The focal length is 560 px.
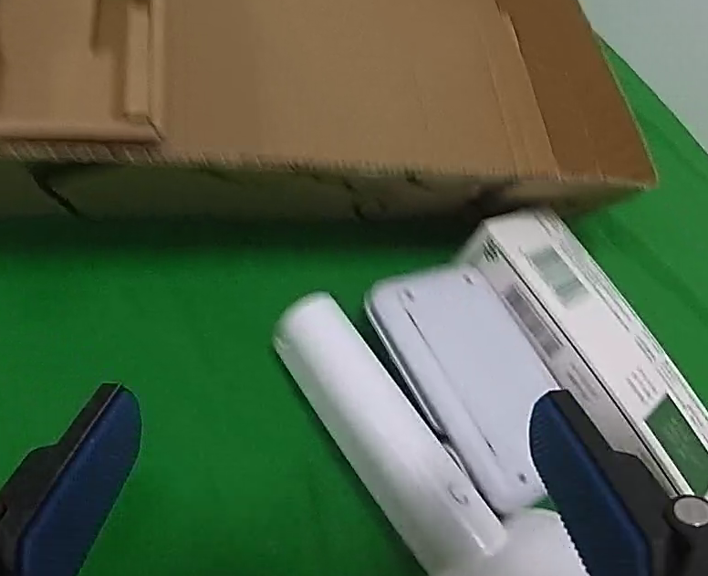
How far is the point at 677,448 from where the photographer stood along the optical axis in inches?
8.36

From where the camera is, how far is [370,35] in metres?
0.308

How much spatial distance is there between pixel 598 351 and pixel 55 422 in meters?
0.219

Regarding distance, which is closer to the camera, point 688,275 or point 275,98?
point 275,98

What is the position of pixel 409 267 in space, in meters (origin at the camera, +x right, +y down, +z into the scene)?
(0.027, -0.010, 0.268)

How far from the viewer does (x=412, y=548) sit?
0.560ft

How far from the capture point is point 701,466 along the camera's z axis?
0.211 metres

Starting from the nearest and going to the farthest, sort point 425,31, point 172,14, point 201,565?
point 201,565 < point 172,14 < point 425,31

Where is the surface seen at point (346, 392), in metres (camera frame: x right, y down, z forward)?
(-0.002, 0.035, 0.184)

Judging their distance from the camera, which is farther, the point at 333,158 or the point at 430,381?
the point at 333,158

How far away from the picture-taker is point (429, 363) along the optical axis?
0.209m

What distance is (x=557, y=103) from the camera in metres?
0.342

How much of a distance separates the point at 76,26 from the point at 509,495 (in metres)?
0.251

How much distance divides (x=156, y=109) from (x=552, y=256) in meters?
0.189

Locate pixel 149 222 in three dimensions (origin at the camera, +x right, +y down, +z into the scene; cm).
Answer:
(-8.7, -2.7, 22.4)

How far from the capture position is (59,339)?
0.595 ft

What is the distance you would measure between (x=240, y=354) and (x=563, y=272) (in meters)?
0.153

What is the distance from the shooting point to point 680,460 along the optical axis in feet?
0.685

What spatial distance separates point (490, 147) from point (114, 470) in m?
0.288

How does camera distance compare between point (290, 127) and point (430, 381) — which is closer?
point (430, 381)

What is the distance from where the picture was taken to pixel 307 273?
0.799 feet

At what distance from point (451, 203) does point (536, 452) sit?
0.160 m

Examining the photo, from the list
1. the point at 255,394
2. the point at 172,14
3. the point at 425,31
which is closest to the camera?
the point at 255,394
